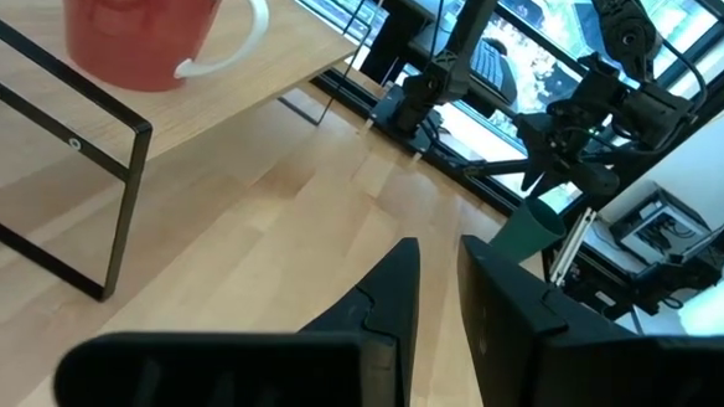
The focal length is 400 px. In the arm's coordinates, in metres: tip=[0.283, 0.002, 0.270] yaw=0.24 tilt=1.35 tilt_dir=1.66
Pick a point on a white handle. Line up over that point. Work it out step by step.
White handle: pixel (259, 19)
Where the gripper would land: below the image
Offset right in the image ≈ -0.093 m
Offset up in the image ≈ 0.188 m
Image right, in the arm's axes = (cos(yaw), sin(yaw)) = (cos(0.24), sin(0.24)) = (0.971, 0.238)
Image up, in the arm's axes = (-sin(yaw), cos(yaw)) = (-0.238, 0.971)
Move = offset right * image right + offset up * image up = -0.093 * (0.971, 0.238) + 0.188 * (-0.238, 0.971) = (-0.135, 0.160) m
New position = tip + move = (0.283, 0.002) + (-0.135, 0.160) = (0.148, 0.162) m
Length of the move = sqrt((-0.135)^2 + 0.160^2) = 0.209 m
Lined up before moving (within 0.02 m)? 0.209 >= 0.02, so no
